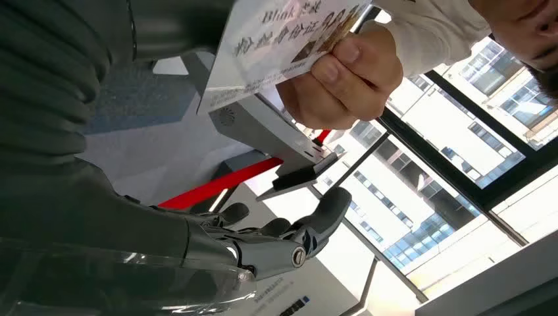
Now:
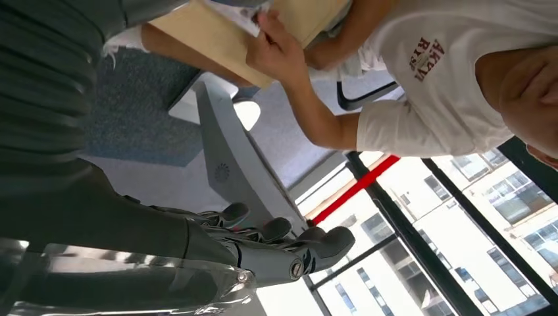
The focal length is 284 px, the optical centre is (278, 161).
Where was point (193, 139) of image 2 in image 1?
[182, 91]
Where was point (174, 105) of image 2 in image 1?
[156, 63]
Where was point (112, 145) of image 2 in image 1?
[109, 118]
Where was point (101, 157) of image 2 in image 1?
[101, 132]
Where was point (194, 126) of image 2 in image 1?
[181, 78]
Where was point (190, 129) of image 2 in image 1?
[177, 82]
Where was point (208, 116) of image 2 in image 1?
[195, 64]
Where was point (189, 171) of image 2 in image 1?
[185, 123]
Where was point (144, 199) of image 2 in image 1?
[152, 160]
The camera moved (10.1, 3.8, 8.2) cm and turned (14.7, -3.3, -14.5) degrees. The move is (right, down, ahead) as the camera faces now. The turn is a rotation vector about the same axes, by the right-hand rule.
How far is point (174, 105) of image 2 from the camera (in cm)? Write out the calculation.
Match in image 1: (156, 63)
Lens distortion: small
Without the rotation = (156, 63) rotated by (-14.7, 3.3, 14.5) degrees = (199, 117)
Parallax in x = 199 - 174 = 25 px
Pixels from centre = 199 - 278 = -79 px
Depth = (focal length * move right - pixels from centre * move ahead) / parallax = (284 * 10.1 - (-79) * 8.2) / 25 = (2868.4 - (-647.8)) / 25 = 3516.2 / 25 = 140.6 cm
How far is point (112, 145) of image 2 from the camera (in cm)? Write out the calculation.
Match in image 1: (109, 118)
Lens distortion: small
Without the rotation = (109, 118) rotated by (-14.7, 3.3, 14.5) degrees = (140, 154)
Parallax in x = 140 - 112 = 28 px
Pixels from centre = 140 - 278 = -138 px
Depth = (focal length * move right - pixels from centre * move ahead) / parallax = (284 * 10.1 - (-138) * 8.2) / 28 = (2868.4 - (-1131.6)) / 28 = 4000 / 28 = 142.9 cm
